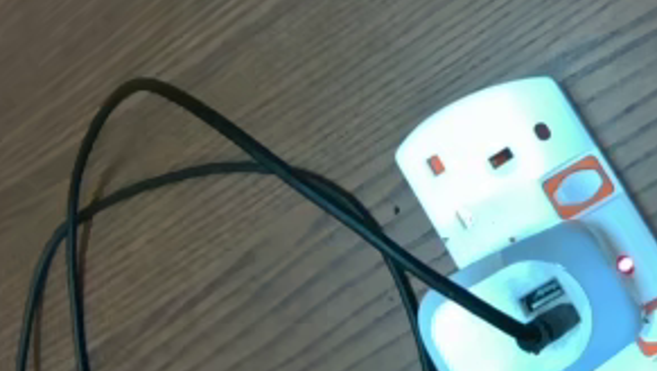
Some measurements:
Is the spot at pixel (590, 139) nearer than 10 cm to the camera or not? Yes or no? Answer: no
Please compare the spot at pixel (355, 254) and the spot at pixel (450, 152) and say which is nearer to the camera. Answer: the spot at pixel (450, 152)
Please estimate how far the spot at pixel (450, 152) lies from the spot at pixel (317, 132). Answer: 7.4 cm
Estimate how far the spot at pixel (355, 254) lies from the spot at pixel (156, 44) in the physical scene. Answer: 14.2 cm
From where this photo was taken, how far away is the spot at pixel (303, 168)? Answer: 32.6 cm
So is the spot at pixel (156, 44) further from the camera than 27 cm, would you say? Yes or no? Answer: yes
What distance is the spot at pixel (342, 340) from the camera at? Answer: 31.7 cm
